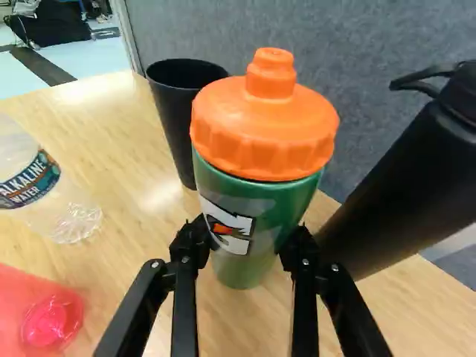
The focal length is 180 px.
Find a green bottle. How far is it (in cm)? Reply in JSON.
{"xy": [263, 129], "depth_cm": 6.0}
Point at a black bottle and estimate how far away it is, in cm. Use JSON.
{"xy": [415, 198], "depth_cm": 11.4}
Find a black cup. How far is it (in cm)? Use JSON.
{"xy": [175, 78], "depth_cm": 22.2}
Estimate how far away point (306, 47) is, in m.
0.248
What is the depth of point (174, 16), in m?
0.373
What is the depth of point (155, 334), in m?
0.181
